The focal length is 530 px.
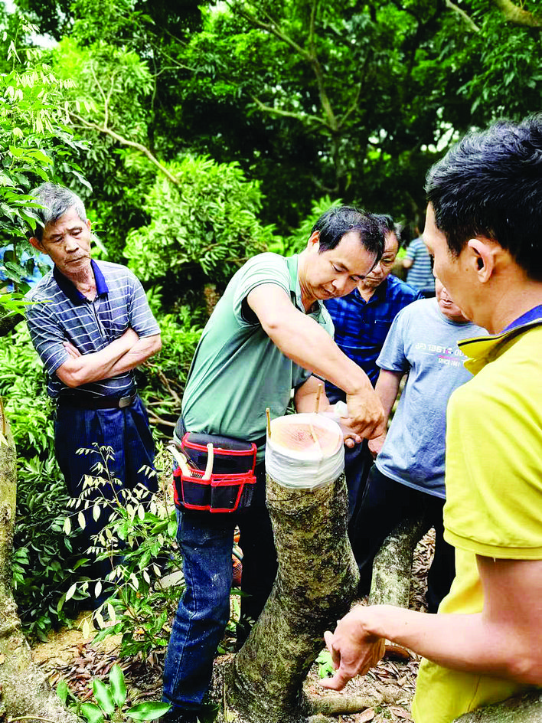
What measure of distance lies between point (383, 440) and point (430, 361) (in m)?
0.76

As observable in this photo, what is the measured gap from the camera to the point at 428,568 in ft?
11.2

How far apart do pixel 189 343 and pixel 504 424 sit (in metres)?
4.63

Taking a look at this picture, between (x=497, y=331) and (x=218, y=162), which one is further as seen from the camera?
(x=218, y=162)

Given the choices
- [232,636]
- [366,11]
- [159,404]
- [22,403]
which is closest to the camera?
[232,636]

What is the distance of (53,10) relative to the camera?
840 cm

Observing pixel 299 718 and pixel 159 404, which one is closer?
pixel 299 718

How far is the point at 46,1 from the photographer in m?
8.24

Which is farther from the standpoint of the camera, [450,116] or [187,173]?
[450,116]

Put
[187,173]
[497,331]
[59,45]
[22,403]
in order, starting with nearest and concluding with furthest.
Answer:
[497,331] < [22,403] < [187,173] < [59,45]

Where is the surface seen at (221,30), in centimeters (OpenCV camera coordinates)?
(-81, -541, 874)

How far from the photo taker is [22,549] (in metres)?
2.79

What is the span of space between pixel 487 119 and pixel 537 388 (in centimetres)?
862

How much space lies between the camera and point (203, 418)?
201cm

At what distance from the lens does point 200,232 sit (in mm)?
5852

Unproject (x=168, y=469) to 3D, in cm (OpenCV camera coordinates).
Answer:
(-69, 73, 361)

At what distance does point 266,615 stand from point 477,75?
7.78m

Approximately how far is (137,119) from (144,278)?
2.29m

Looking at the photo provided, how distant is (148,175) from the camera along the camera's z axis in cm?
657

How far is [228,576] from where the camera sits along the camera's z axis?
199 cm

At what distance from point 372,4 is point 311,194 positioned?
3.23 meters

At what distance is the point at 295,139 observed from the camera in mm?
10344

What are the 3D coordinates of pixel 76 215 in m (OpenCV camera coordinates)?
(-1.04, -0.78, 2.84)
